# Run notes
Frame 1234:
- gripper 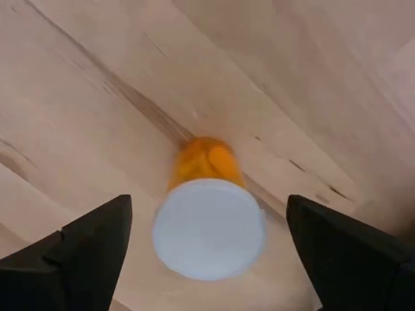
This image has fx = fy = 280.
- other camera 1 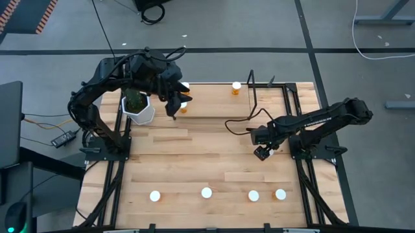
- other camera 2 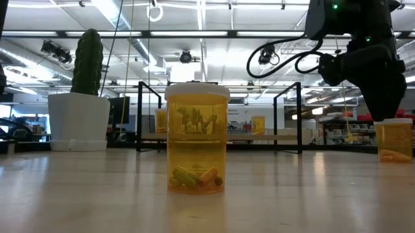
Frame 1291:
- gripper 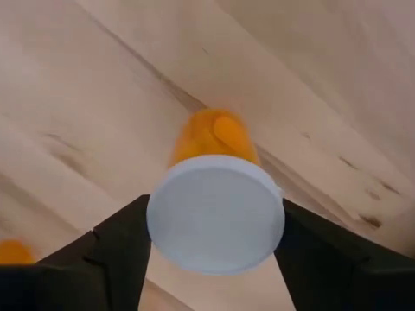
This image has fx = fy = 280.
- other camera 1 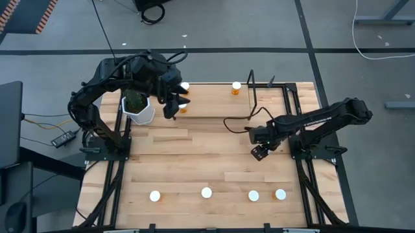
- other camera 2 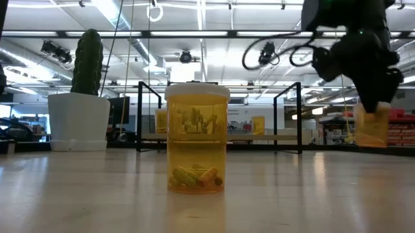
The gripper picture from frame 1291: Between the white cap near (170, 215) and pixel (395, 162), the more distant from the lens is pixel (395, 162).
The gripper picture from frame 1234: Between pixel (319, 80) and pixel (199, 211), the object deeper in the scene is pixel (319, 80).
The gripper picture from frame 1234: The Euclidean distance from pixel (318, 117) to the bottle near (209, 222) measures 9 cm.
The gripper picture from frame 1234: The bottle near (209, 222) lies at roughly 11 cm from the camera.
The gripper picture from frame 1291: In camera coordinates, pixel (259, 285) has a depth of 22 cm.
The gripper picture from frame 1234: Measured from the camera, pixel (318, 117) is 16 cm away.
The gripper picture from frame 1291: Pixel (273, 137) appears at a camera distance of 17 cm.
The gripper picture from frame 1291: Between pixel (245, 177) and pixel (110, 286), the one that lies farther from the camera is pixel (245, 177).
